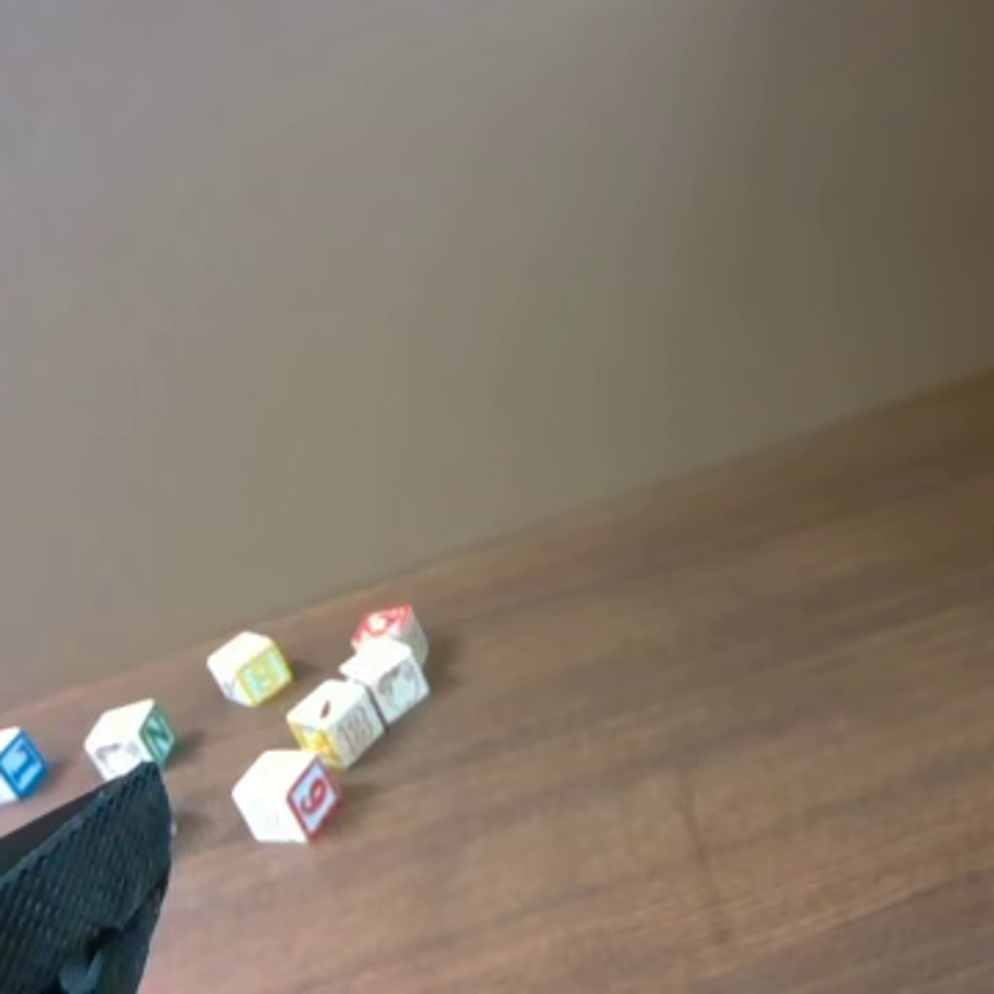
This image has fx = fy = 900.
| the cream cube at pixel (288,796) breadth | 1.8 inches |
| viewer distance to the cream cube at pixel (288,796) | 15.6 inches |
